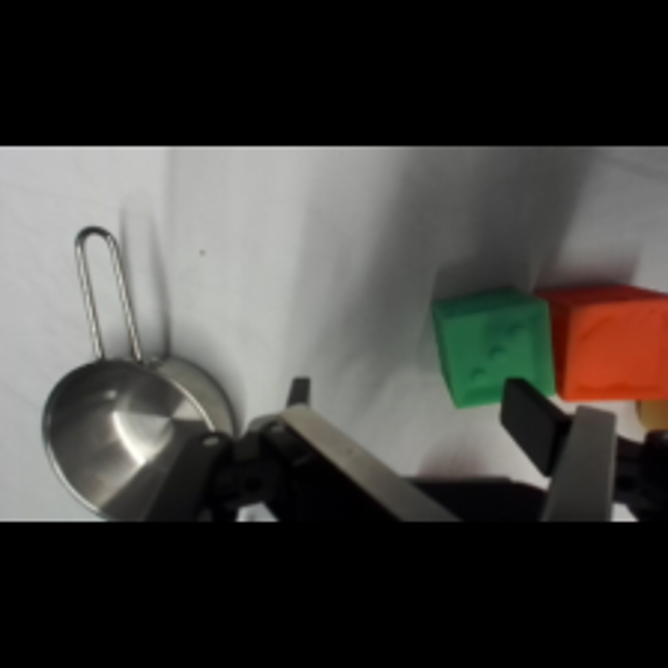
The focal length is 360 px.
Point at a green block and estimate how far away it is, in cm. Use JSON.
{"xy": [487, 338], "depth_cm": 18.9}
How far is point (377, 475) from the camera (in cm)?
8.1
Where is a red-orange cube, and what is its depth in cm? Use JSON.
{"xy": [609, 344], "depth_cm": 17.7}
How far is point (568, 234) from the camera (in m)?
0.219
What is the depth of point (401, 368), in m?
0.253
